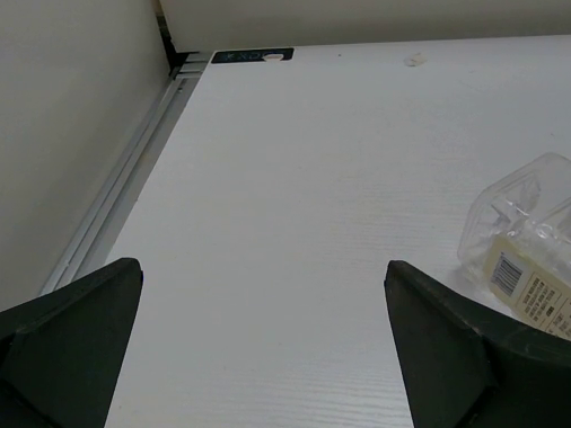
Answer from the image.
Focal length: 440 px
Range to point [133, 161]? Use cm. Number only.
50.0

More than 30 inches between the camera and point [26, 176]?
No.

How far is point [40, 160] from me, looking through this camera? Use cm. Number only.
40.5

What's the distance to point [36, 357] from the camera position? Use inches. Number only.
3.5

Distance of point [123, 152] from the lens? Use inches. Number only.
20.7

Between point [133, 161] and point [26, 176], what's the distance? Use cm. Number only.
12.8

